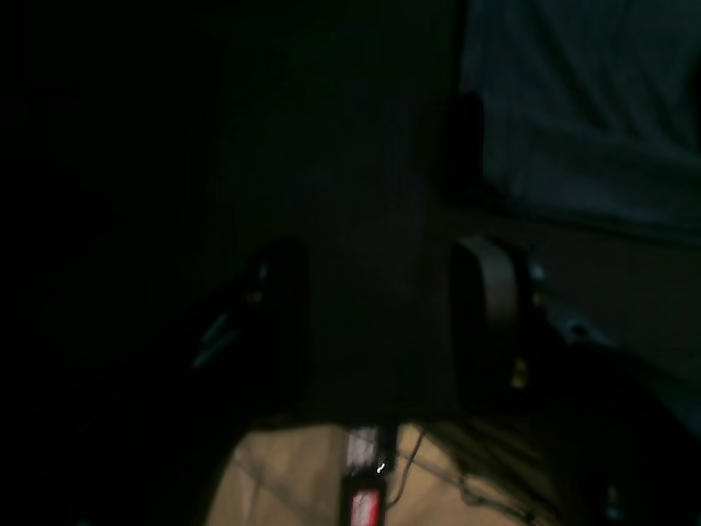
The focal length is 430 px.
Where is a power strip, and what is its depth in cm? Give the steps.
Location: (365, 501)
Endpoints: (340, 480), (387, 484)
Span in the image = sqrt((387 - 340)^2 + (484 - 480)^2) = 47 px
Real span ≈ 9.9 cm
Distance = focal length * real span / span in the image = 430 * 9.9 / 47 = 90.6 cm
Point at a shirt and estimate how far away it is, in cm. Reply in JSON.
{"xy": [663, 118], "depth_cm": 26.2}
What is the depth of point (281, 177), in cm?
17.6
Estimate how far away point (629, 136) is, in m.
0.25
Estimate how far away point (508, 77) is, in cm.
21.9
